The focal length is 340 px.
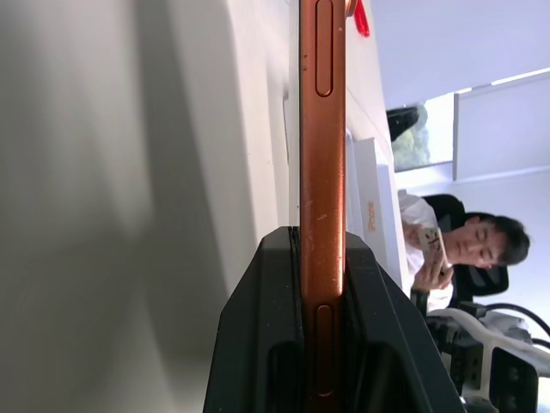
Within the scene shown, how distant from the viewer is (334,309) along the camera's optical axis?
6.5cm

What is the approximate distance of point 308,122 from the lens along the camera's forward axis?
0.222ft

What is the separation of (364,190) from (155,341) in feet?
1.03

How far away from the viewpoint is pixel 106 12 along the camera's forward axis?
101mm

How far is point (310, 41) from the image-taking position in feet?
0.23

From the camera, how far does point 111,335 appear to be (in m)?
0.09

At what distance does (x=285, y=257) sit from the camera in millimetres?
76

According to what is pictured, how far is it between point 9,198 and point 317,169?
0.216 ft

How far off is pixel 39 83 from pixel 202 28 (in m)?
0.09

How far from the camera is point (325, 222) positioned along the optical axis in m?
0.07

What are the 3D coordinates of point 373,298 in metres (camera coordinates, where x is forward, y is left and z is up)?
(0.064, -0.019, -0.017)

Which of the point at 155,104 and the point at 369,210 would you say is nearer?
the point at 155,104

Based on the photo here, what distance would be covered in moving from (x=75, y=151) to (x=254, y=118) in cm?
10.6

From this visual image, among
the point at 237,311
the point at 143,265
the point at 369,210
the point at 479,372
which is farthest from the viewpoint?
the point at 369,210

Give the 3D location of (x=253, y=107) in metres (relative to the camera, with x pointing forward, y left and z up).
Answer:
(0.179, 0.012, 0.053)

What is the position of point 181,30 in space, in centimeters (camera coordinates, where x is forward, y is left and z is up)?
(13.4, 3.8, 7.1)

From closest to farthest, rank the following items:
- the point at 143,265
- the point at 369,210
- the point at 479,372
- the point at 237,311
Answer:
the point at 237,311, the point at 143,265, the point at 479,372, the point at 369,210

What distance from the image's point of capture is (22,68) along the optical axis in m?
0.08

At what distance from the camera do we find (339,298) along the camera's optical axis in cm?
6.5

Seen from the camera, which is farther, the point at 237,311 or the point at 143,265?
the point at 143,265

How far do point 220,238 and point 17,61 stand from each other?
85 mm

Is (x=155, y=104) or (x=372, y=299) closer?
(x=372, y=299)
